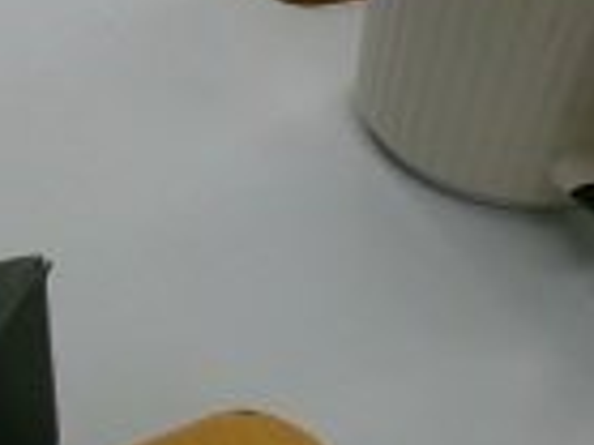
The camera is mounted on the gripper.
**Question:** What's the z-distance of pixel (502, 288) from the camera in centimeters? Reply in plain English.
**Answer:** The photo places pixel (502, 288) at a depth of 22.3 cm.

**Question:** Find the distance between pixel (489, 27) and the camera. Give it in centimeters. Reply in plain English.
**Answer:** Seen from the camera, pixel (489, 27) lies at a depth of 21.2 cm.

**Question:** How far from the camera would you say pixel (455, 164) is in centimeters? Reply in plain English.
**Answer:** The camera sees pixel (455, 164) at a depth of 23.7 cm.

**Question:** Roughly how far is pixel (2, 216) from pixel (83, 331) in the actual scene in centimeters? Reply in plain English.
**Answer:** Measured point to point, pixel (2, 216) and pixel (83, 331) are 4.2 cm apart.

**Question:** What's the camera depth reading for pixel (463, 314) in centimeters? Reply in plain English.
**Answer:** The camera sees pixel (463, 314) at a depth of 21.4 cm.

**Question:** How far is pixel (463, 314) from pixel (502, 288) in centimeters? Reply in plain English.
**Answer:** In the real scene, pixel (463, 314) and pixel (502, 288) are separated by 1.4 cm, point to point.

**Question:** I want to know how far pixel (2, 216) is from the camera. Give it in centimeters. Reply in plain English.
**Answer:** Pixel (2, 216) has a depth from the camera of 21.9 cm.

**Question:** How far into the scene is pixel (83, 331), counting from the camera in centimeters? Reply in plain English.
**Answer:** Measured from the camera, pixel (83, 331) is 19.6 cm away.

